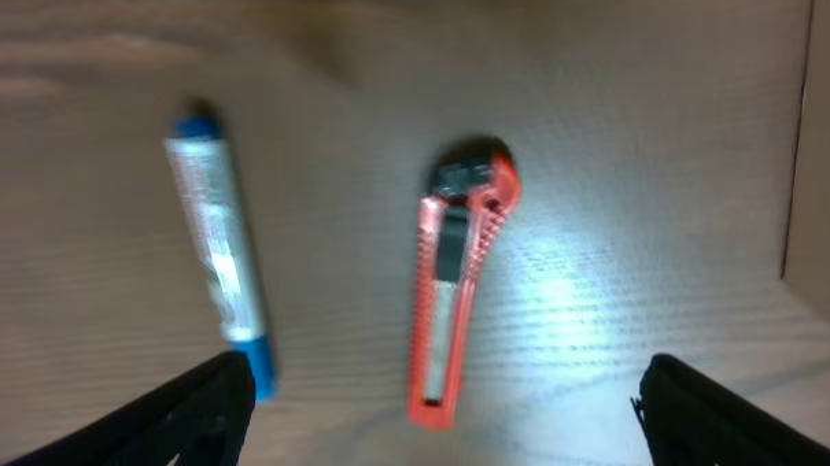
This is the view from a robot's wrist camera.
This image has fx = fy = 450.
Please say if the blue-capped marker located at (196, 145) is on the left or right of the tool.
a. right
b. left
b
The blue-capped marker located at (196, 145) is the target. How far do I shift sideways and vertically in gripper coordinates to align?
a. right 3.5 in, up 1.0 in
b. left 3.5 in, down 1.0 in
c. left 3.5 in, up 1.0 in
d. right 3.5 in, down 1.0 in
c
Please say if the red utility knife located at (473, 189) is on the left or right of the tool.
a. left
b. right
b
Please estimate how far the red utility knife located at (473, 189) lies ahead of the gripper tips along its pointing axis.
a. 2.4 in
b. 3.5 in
b
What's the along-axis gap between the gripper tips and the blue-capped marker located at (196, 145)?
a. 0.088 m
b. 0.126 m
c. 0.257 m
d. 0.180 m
a
